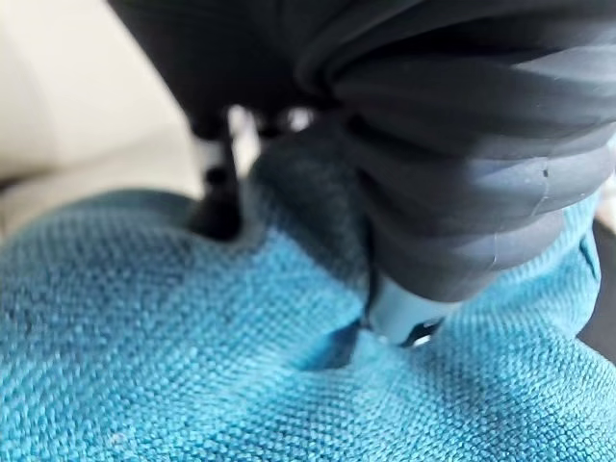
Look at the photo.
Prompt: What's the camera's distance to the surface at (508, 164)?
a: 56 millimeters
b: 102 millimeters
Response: a

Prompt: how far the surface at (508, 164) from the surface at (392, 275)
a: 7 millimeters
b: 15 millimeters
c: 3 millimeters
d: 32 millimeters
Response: d

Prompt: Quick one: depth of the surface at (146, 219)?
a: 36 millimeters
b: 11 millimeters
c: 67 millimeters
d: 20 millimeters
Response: c

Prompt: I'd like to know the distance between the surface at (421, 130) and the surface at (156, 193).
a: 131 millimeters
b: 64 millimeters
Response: b

